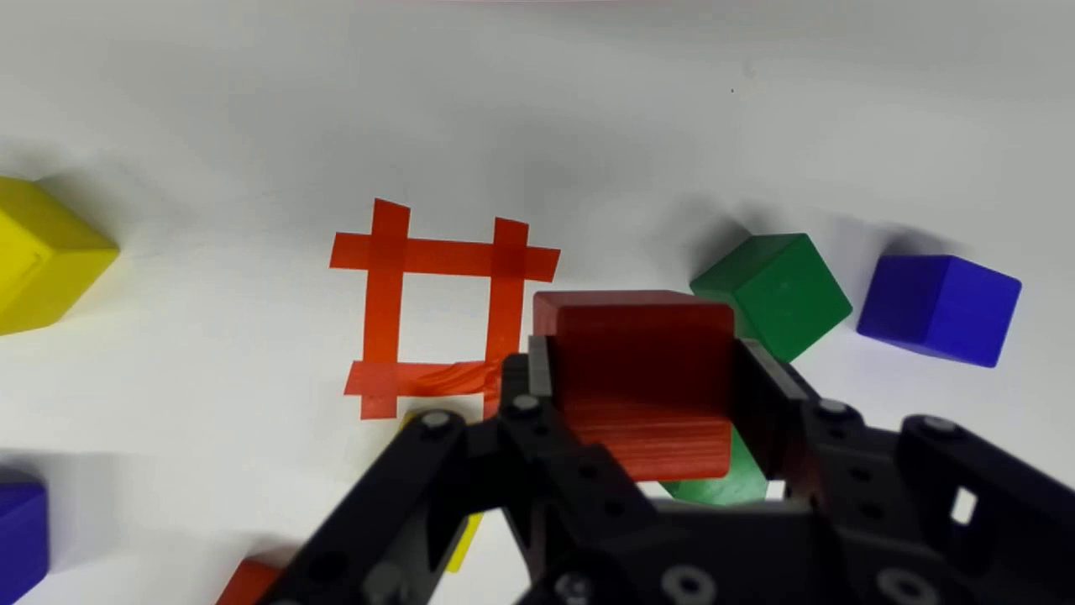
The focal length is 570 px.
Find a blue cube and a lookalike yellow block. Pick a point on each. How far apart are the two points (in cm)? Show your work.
Blue cube: pixel (938, 307), depth ≈ 30.3 cm
Lookalike yellow block: pixel (57, 255), depth ≈ 23.5 cm
Gap in the image plane ≈ 40.8 cm
Depth gap = 30.3 − 23.5 = 6.8 cm
Distance = √(gap in the image plane² + depth gap²) = √(40.8² + 6.8²) = 41.4 cm
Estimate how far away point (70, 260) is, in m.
0.24
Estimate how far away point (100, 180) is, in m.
0.28
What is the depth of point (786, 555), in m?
0.08
